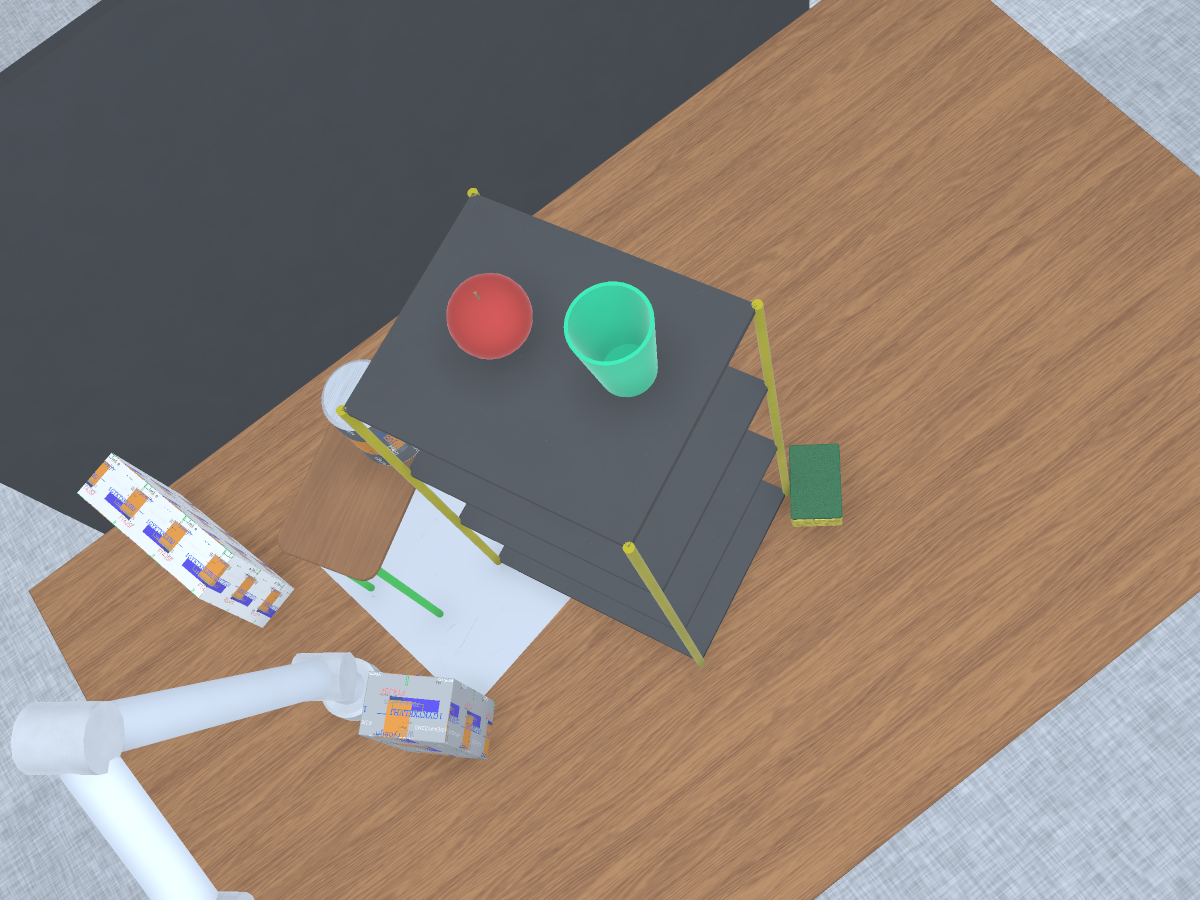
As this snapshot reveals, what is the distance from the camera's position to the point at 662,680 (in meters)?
1.399

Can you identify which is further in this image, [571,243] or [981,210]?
[981,210]

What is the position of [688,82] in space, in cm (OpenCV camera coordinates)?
(14.6, -60.7, 206.3)

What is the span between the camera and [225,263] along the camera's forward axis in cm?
171.9

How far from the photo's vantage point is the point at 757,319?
3.293ft

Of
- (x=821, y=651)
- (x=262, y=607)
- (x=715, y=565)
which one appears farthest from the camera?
(x=262, y=607)

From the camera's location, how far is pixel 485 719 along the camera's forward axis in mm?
1391

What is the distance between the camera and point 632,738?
4.538 ft

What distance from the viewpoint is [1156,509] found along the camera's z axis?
136.1 cm

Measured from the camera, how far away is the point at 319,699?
1350mm

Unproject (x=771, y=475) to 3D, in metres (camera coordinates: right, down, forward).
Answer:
(0.200, 0.030, 1.455)

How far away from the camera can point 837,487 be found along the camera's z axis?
139.9cm

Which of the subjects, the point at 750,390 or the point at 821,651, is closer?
the point at 750,390

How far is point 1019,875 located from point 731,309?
60.36 inches

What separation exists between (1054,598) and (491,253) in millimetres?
731

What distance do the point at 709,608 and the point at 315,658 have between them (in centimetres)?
43.7

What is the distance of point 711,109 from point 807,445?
0.500 m
